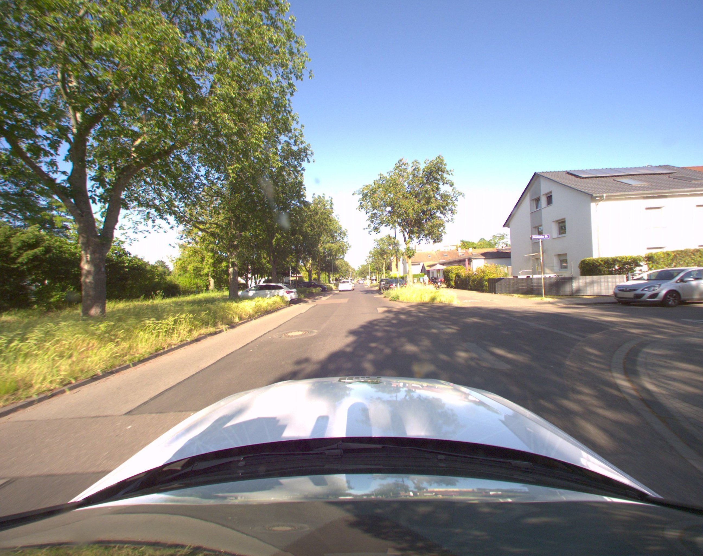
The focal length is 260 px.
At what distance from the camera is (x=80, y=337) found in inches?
226

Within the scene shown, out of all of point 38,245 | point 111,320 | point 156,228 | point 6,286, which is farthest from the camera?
point 156,228

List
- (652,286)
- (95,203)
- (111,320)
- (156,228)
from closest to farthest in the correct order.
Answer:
(111,320) → (95,203) → (652,286) → (156,228)

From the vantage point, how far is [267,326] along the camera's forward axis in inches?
366

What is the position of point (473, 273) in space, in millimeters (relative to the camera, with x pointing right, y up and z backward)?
(9955, 214, -22287)

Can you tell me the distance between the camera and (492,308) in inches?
438

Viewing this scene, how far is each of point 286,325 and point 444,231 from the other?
471 inches

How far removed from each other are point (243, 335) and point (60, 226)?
2647 centimetres

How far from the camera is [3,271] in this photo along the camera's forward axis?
41.4 ft

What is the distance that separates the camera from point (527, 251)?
83.9 feet

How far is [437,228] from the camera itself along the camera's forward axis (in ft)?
54.9

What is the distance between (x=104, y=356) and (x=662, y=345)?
11.0 m

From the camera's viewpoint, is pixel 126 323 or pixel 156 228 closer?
pixel 126 323

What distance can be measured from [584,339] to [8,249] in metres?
22.9

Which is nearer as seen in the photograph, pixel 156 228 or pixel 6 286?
pixel 6 286

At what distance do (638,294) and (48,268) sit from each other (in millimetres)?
28317

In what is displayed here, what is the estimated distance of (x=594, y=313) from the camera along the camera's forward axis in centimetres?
894

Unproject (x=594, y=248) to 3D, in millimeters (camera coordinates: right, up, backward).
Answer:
(16559, 1909, -18283)

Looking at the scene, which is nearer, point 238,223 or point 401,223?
point 238,223

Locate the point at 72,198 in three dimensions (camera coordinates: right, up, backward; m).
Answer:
(-7.84, 2.12, -7.26)

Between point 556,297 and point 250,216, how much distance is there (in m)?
16.8

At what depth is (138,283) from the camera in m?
19.6

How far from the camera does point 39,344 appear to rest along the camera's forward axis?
532cm
